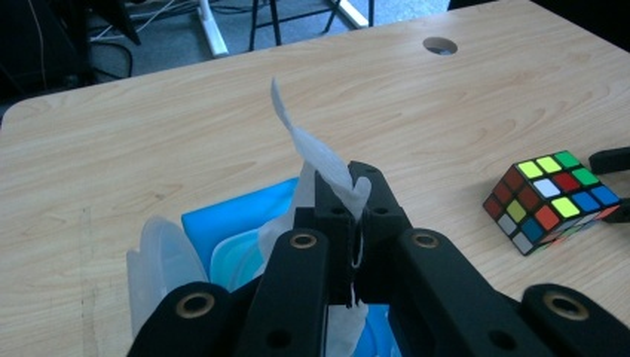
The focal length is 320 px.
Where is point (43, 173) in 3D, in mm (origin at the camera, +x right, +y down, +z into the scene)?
(-263, -6, 310)

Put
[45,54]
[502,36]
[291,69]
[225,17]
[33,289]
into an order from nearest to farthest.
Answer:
1. [33,289]
2. [291,69]
3. [502,36]
4. [45,54]
5. [225,17]

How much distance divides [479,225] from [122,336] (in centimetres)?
29.3

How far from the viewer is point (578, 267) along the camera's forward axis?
261 millimetres

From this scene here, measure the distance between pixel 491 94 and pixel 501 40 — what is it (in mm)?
144

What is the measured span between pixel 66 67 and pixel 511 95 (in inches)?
58.60

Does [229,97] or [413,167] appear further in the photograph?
[229,97]

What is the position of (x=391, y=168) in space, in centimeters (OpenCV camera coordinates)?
(7.6, -1.0, 32.1)

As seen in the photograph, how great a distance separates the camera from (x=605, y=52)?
1.527ft

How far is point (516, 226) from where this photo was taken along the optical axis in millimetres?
263

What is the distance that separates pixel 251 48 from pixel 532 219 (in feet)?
4.88

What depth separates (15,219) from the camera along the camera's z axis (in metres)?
0.28

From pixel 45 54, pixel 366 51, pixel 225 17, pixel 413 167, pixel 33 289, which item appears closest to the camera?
pixel 33 289

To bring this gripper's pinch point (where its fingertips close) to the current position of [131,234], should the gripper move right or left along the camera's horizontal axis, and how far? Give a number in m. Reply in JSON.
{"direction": "left", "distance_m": 0.164}

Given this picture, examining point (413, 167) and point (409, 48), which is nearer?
point (413, 167)

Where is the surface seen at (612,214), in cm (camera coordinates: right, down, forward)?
(25.8, 3.1, 27.7)

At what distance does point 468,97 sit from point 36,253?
1.523ft

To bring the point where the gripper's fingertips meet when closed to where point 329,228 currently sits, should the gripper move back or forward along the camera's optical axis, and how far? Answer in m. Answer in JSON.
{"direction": "back", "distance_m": 0.032}

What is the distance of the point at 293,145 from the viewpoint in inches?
13.31

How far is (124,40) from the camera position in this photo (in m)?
1.57

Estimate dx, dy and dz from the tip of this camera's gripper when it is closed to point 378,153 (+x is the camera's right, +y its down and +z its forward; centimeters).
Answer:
(5.6, -3.3, 22.0)

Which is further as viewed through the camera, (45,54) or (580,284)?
(45,54)

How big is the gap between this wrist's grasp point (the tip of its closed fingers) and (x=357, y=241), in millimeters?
29

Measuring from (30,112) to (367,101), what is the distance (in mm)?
386

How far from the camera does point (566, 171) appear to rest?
249 mm

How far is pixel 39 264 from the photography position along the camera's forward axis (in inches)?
9.96

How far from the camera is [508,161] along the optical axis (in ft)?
1.08
